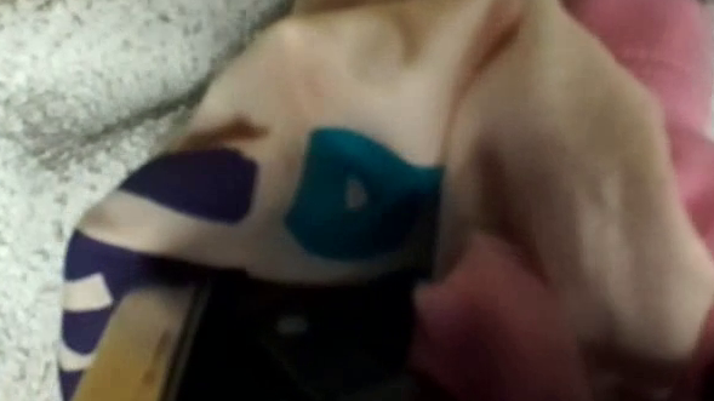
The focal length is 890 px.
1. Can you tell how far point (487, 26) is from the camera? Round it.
0.13 m.
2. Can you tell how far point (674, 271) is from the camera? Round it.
0.11 m.
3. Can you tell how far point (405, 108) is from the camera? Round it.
0.13 m.
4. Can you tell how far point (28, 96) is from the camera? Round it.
0.18 m.
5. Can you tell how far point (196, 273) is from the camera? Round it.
0.13 m.
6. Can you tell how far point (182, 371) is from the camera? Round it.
0.11 m.
